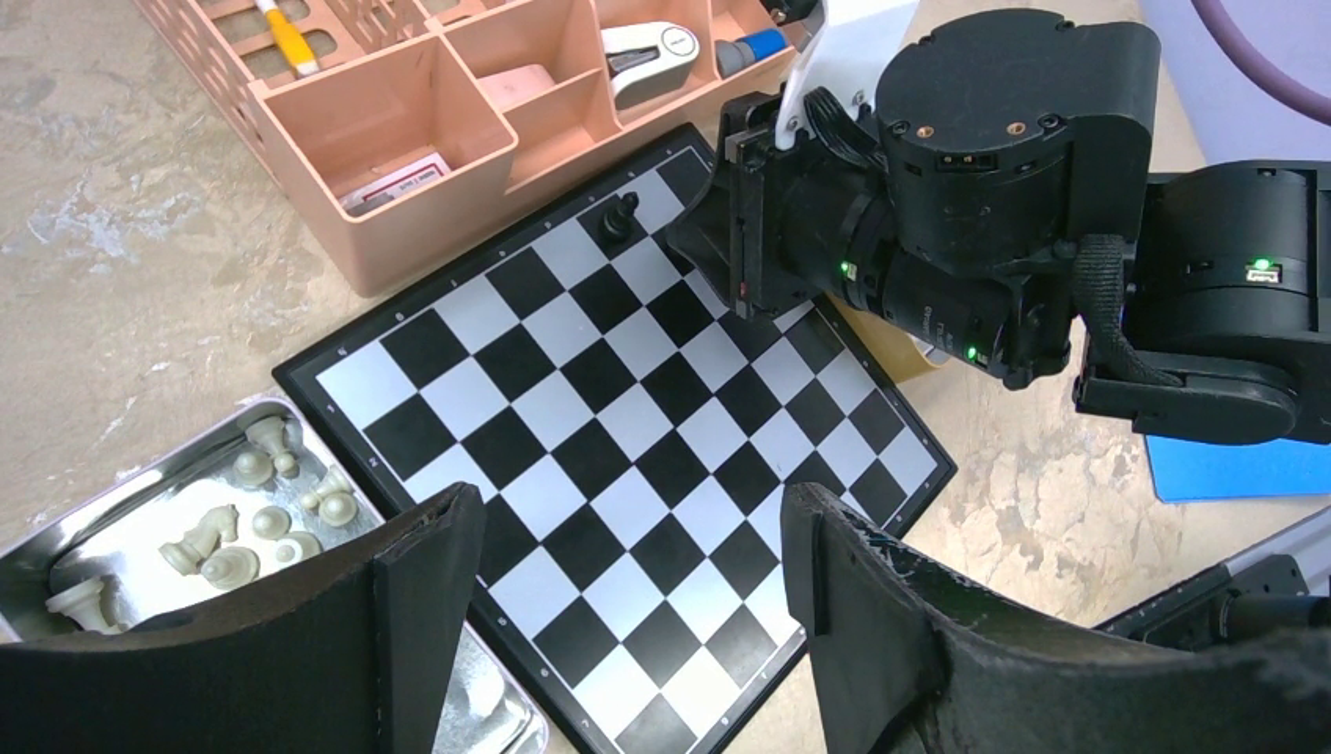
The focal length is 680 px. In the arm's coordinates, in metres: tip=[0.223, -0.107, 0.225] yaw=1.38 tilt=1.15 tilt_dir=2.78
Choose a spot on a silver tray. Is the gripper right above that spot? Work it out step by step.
Silver tray: at (99, 542)
Going straight down, the gripper lands at: (514, 546)
Error right in the image ≈ -0.168 m
Error up in the image ≈ -0.002 m
Image right, in the arm's axes = (cos(yaw), sin(yaw)) = (cos(1.38), sin(1.38)) = (0.190, 0.982)
Image up, in the arm's axes = (-sin(yaw), cos(yaw)) = (-0.982, 0.190)
Move = error right · image right + error up · image up = -0.168 · (0.190, 0.982) + (-0.002) · (-0.982, 0.190) = (-0.030, -0.165) m
Goal = tip + move = (0.223, -0.107) + (-0.030, -0.165) = (0.193, -0.272) m
Distance to move = √((-0.030)² + (-0.165)²) = 0.168 m
Lined up (within 0.02 m)? 0.168 ≥ 0.02, so no
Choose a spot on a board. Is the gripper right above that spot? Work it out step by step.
Board: at (556, 377)
Going straight down, the gripper lands at: (514, 546)
Error right in the image ≈ 0.016 m
Error up in the image ≈ 0.087 m
Image right, in the arm's axes = (cos(yaw), sin(yaw)) = (cos(1.38), sin(1.38)) = (0.190, 0.982)
Image up, in the arm's axes = (-sin(yaw), cos(yaw)) = (-0.982, 0.190)
Move = error right · image right + error up · image up = 0.016 · (0.190, 0.982) + 0.087 · (-0.982, 0.190) = (-0.082, 0.032) m
Goal = tip + move = (0.223, -0.107) + (-0.082, 0.032) = (0.141, -0.075) m
Distance to move = √((-0.082)² + 0.032²) = 0.088 m
Lined up (within 0.02 m)? 0.088 ≥ 0.02, so no
